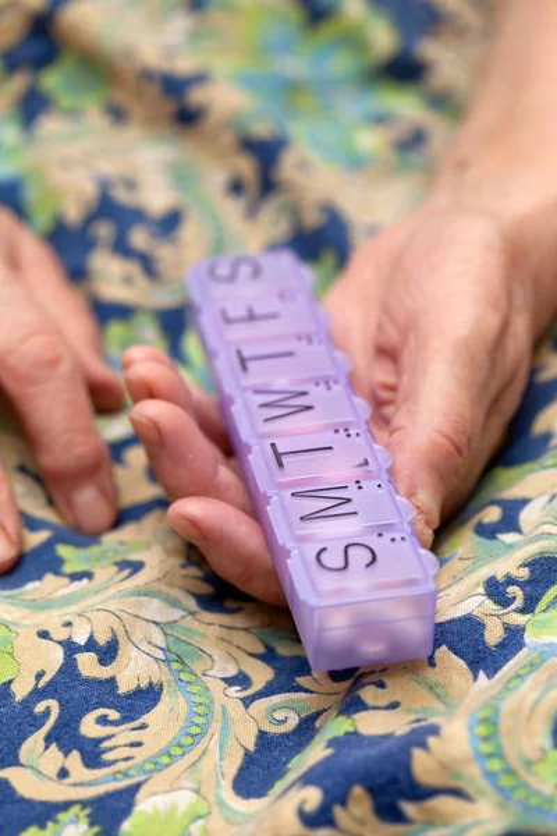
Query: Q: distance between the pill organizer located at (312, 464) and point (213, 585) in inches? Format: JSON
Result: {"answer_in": 1.7}
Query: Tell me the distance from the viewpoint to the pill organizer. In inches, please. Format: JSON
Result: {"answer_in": 14.8}
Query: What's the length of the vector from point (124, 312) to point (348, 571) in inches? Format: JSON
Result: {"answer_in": 7.2}
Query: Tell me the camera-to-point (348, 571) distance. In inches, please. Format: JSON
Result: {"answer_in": 13.5}
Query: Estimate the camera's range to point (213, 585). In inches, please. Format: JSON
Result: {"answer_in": 15.4}
